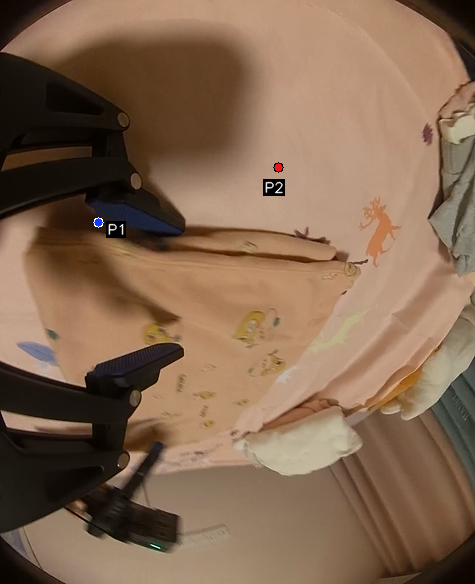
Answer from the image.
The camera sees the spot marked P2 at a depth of 0.105 m.
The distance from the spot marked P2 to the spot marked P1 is 0.097 m.
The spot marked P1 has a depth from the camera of 0.091 m.
